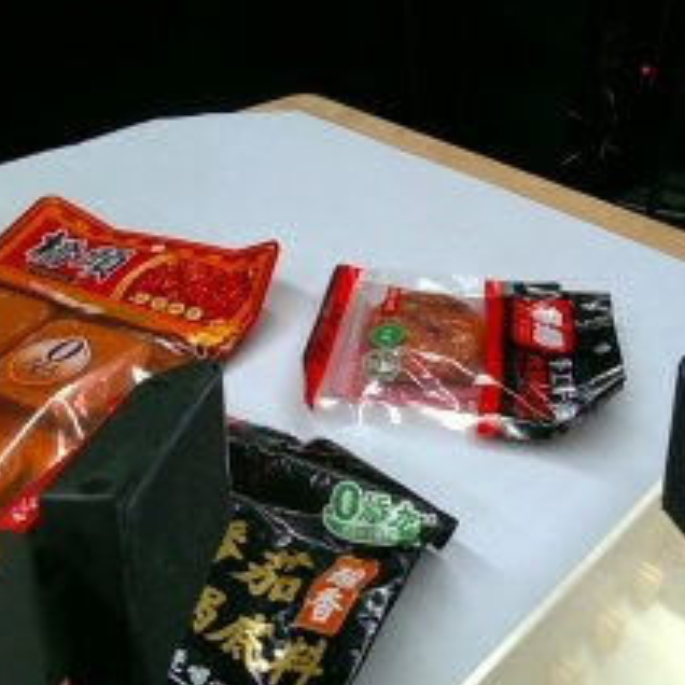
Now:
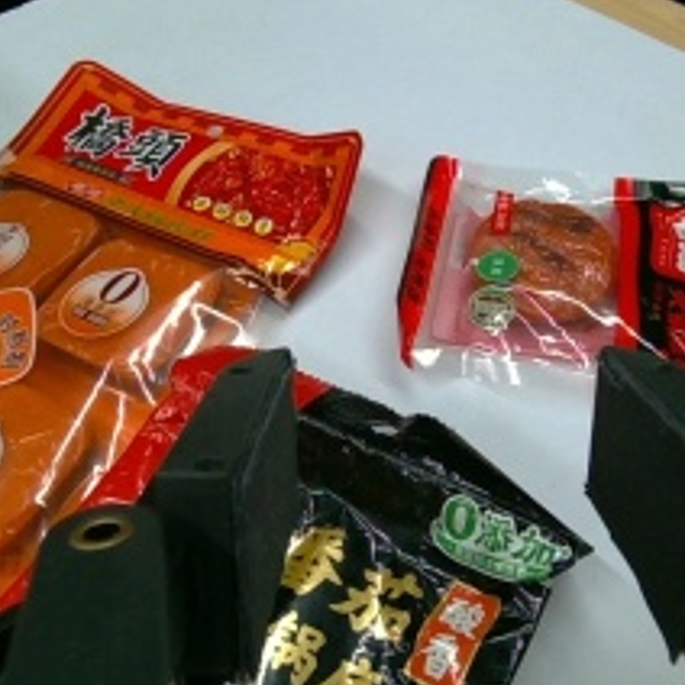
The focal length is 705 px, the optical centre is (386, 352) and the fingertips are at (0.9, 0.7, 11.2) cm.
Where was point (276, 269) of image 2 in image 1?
[202, 343]
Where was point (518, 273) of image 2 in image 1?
[404, 339]
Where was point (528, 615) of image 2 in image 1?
[399, 570]
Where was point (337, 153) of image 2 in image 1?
[258, 258]
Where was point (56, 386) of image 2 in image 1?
[0, 421]
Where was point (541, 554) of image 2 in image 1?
[412, 522]
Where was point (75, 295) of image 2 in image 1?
[25, 356]
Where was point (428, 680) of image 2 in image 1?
[314, 624]
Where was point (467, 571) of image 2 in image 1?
[352, 545]
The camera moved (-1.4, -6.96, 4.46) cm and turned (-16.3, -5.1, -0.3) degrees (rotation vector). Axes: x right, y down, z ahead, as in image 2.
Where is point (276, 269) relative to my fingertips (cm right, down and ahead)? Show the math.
In image 1: (202, 343)
Lens distortion: small
Corrected for the turn = (202, 343) rotated by (16.3, 5.1, 0.3) degrees = (262, 137)
Shift in y = 137 - 269 = -132 px
Pixels from centre = 137 - 352 = -215 px
Depth = (focal length · move down - pixels from centre · move ahead) / shift = (705 · (-6.96) - (-215) · 4.46) / (-132) = (-4906.8 - (-958.9)) / (-132) = -3947.9 / (-132) = 29.9 cm
Right of the camera = (x - centre x) · depth / focal length = (276 - 386) · 29.9 / 705 = -4.7 cm
Down from the camera = (y - centre y) · depth / focal length = (269 - 352) · 29.9 / 705 = -3.5 cm
From the fingertips = (right, down, depth) - fingertips = (-4.7, -3.5, 29.9) - (0.9, 0.7, 11.2) = (-5.6, -4.2, 18.7) cm
Between the fingers? no
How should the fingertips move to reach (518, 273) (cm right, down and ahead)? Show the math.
In image 1: (404, 339)
Lens distortion: small
Corrected for the turn = (404, 339) rotated by (16.3, 5.1, 0.3) degrees = (471, 131)
Shift in y = 131 - 273 = -142 px
Pixels from centre = 131 - 352 = -221 px
Depth = (focal length · move down - pixels from centre · move ahead) / shift = (705 · (-6.96) - (-221) · 4.46) / (-142) = (-4906.8 - (-985.66)) / (-142) = -3921.14 / (-142) = 27.6 cm
Right of the camera = (x - centre x) · depth / focal length = (518 - 386) · 27.6 / 705 = 5.2 cm
Down from the camera = (y - centre y) · depth / focal length = (273 - 352) · 27.6 / 705 = -3.1 cm
From the fingertips = (right, down, depth) - fingertips = (5.2, -3.1, 27.6) - (0.9, 0.7, 11.2) = (4.3, -3.8, 16.4) cm
Between the fingers? no
